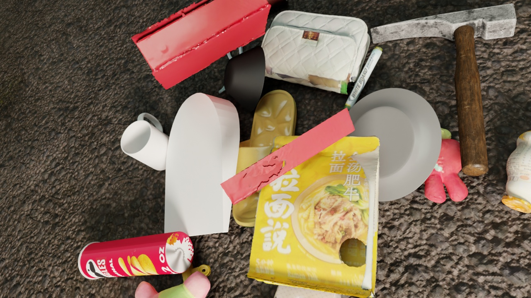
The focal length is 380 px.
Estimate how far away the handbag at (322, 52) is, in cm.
70.6
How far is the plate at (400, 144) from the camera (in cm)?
58.6
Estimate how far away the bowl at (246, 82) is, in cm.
71.3
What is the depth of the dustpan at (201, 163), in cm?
69.7
